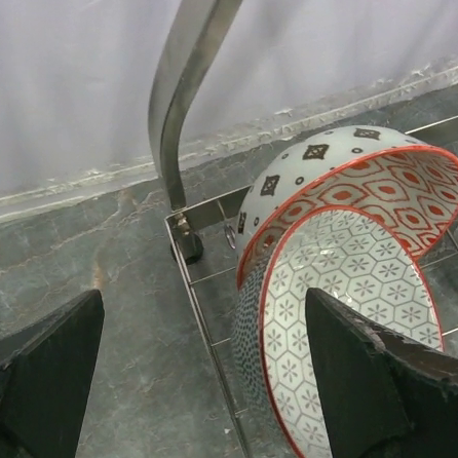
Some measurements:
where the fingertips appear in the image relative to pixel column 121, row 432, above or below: above
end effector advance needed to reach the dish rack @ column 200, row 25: 5.7 centimetres
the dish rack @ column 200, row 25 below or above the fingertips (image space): above
